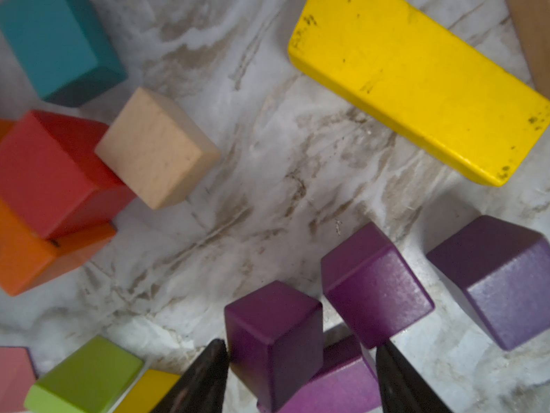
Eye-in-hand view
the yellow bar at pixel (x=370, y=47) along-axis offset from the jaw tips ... 30 mm
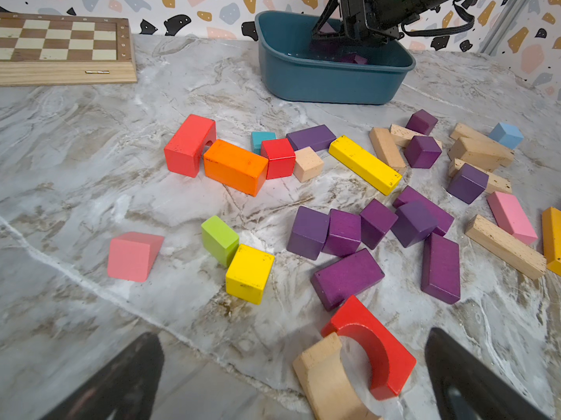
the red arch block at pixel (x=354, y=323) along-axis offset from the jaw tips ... 63 mm
